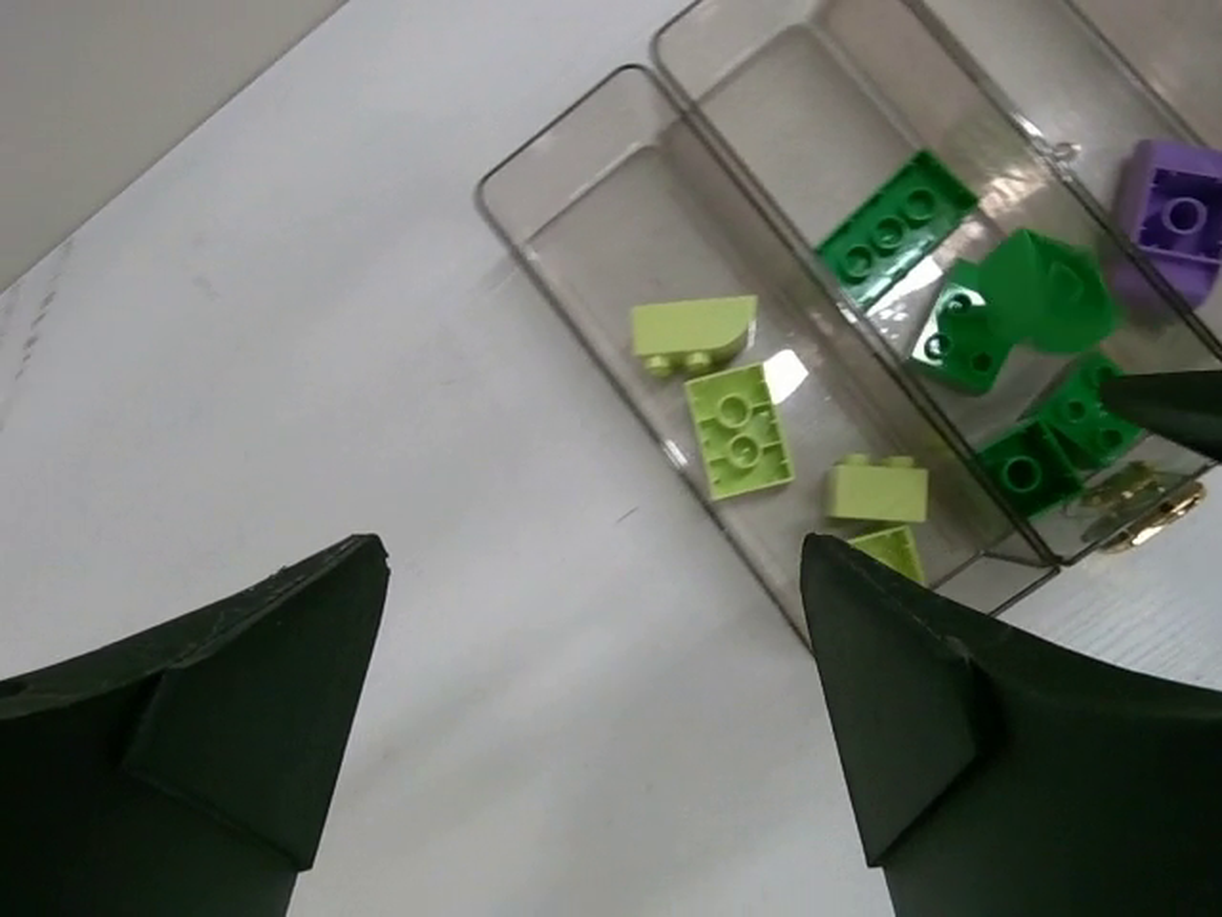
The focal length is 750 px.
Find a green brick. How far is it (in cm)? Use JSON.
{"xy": [739, 434], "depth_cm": 28.7}
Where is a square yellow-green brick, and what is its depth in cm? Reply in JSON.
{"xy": [888, 491], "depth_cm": 26.9}
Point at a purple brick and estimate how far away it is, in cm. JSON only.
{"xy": [1169, 201], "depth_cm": 26.8}
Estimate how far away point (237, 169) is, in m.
0.351
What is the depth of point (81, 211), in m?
0.355
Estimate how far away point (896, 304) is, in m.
0.301
